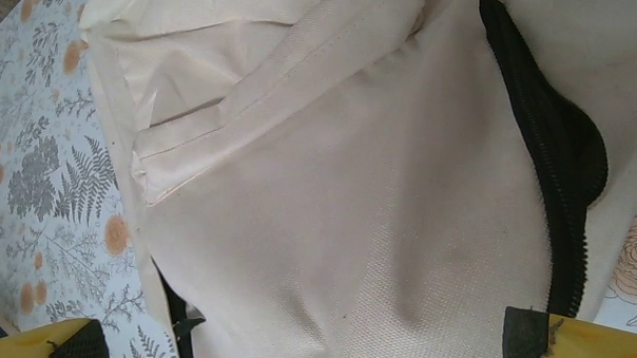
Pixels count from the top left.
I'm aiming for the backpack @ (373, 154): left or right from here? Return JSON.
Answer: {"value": "right"}
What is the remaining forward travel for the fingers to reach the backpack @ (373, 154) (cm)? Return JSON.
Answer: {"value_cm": 8.6}
